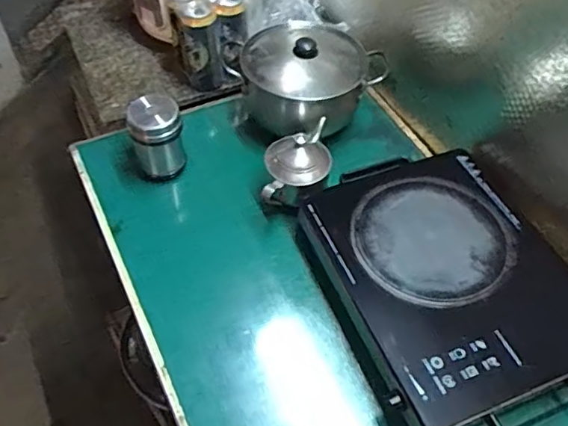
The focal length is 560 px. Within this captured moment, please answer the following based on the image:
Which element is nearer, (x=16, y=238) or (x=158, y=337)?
(x=158, y=337)

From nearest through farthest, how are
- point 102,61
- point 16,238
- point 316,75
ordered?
point 316,75
point 102,61
point 16,238

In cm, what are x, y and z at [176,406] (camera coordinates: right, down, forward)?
(-14.1, 25.4, 73.6)

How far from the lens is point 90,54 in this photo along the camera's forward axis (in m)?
1.234

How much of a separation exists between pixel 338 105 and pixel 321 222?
0.224 meters

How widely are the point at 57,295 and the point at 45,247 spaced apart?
245mm

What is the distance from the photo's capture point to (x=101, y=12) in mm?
1361

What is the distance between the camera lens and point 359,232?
0.841 m

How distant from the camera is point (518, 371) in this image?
0.707 meters

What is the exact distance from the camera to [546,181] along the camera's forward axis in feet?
2.853

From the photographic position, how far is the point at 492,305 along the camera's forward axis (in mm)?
1061

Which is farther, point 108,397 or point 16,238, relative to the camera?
point 16,238

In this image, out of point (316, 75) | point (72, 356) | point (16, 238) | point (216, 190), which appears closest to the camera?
point (216, 190)

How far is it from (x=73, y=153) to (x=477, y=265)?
0.699 m

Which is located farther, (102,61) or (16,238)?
(16,238)

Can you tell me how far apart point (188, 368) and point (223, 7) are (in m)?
0.663

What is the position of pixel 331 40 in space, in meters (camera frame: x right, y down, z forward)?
(0.087, -0.316, 1.030)

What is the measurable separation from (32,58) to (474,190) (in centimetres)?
213.7

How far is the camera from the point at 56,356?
5.117 ft

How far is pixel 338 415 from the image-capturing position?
0.760 meters

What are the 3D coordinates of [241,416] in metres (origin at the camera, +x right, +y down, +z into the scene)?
(-0.056, 0.266, 0.734)

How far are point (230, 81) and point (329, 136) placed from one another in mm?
275

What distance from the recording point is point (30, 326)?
5.484ft
